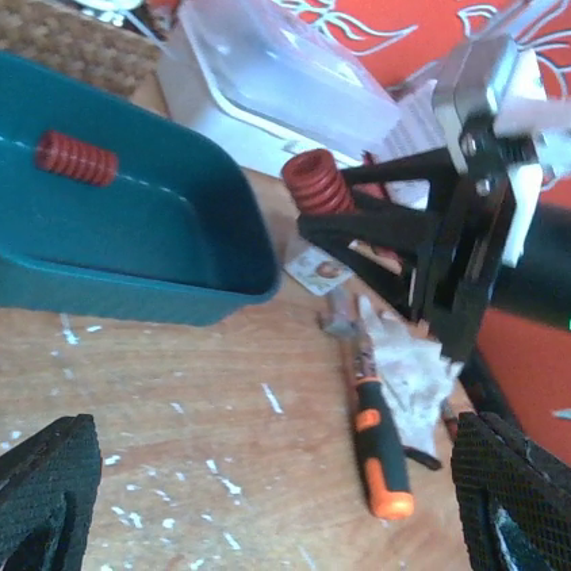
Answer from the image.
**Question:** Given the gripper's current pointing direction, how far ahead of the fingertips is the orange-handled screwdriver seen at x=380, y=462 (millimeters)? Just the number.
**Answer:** 248

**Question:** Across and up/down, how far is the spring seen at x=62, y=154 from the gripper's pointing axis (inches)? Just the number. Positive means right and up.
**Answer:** [-6.0, -1.1]

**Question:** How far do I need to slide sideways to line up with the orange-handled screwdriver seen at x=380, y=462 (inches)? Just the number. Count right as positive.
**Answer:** 3.4

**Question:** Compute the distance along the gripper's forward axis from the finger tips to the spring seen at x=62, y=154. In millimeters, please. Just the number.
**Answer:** 295

